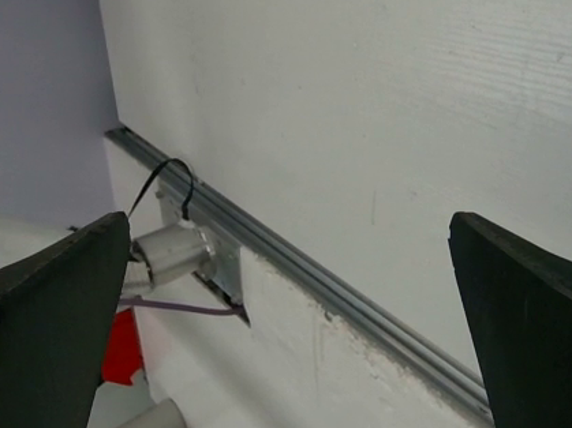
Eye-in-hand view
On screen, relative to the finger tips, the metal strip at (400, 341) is lower.
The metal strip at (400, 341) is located 31.6 centimeters from the end effector's fingertips.
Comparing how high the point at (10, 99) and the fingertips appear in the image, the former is higher.
